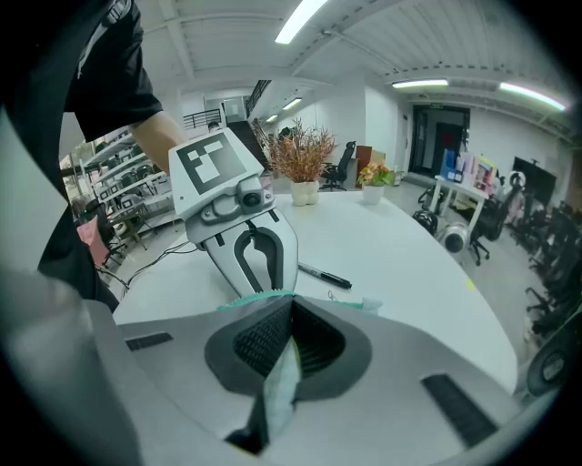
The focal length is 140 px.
* **camera-nearest of the spot at (x=165, y=203) and the spot at (x=367, y=295):** The spot at (x=367, y=295)
* **spatial distance the spot at (x=367, y=295) to the spot at (x=205, y=231):** 8.8 inches
* **the spot at (x=279, y=138) z distance from camera:** 14.6 inches
* **the spot at (x=299, y=141) distance from the spot at (x=370, y=112):** 132.2 inches
* **viewer distance to the spot at (x=370, y=112):** 85.5 inches
* **the spot at (x=205, y=231) camera distance:** 4.8 inches
* **range to the spot at (x=328, y=175):** 110.9 inches
* **distance camera to the spot at (x=299, y=141):** 13.7 inches
